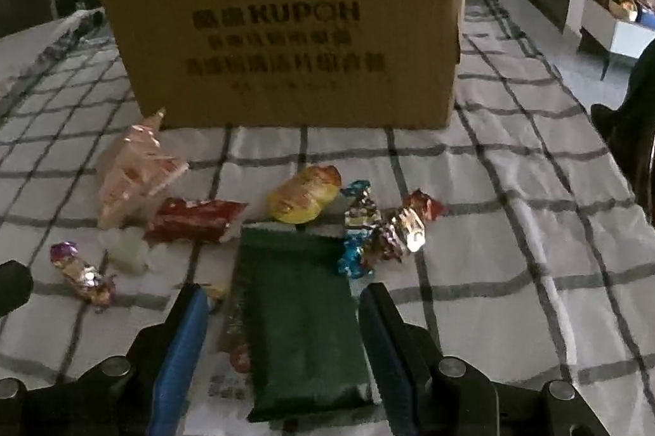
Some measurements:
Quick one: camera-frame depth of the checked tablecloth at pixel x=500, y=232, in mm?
Looks like 185 mm.
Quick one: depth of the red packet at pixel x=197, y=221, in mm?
Looks like 202 mm.
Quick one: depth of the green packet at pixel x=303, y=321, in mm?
Looks like 152 mm.
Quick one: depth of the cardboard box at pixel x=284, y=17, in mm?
Looks like 215 mm.
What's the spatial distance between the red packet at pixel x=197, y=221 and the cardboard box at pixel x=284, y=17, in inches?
It comes to 5.0 in.
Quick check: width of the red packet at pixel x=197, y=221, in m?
Maybe 0.022 m.
